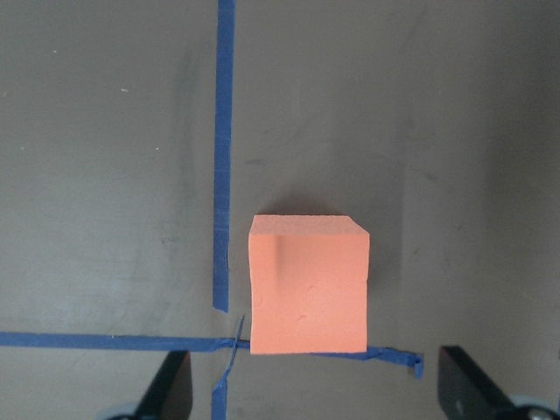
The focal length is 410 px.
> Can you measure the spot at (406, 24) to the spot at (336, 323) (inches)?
7.0 inches
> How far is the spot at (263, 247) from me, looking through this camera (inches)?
7.8 inches
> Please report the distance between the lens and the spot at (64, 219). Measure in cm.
25.3 centimetres
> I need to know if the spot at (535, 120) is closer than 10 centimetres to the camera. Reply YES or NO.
NO
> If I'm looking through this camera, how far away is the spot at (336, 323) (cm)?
20.3 centimetres
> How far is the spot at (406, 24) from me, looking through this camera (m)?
0.240 metres
